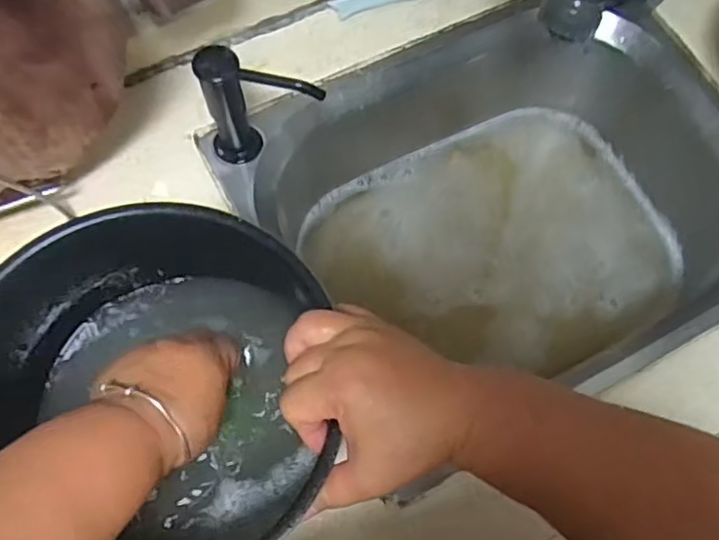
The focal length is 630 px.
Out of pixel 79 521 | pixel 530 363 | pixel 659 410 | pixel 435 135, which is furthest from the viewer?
pixel 435 135

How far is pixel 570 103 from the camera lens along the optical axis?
2.698 ft

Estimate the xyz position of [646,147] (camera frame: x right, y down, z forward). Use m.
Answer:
(0.348, -0.145, 0.754)

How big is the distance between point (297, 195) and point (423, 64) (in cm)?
20.2

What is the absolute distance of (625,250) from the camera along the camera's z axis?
757mm

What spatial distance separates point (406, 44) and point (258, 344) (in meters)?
0.40

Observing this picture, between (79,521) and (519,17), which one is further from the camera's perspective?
(519,17)

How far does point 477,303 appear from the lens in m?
0.71

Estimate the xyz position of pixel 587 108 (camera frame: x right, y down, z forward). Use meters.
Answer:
(0.293, -0.203, 0.804)

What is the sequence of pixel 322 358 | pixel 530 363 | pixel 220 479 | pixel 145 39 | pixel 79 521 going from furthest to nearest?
pixel 530 363, pixel 145 39, pixel 220 479, pixel 322 358, pixel 79 521

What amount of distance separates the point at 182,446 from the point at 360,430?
4.53 inches

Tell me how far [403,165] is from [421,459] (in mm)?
522

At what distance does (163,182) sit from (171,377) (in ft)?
0.95

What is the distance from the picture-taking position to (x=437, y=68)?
28.69 inches

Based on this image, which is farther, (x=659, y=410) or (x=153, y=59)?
(x=153, y=59)

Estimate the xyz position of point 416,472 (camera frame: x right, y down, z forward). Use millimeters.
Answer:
(31, 107, 322)

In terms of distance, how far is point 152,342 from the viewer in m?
0.40

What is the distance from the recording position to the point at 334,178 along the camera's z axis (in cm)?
76.4

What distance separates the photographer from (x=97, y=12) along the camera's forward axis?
1.470ft

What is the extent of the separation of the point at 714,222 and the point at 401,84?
0.38m

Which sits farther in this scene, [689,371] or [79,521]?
[689,371]

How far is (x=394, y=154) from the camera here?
2.602 feet

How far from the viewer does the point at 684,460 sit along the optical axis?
0.963 ft
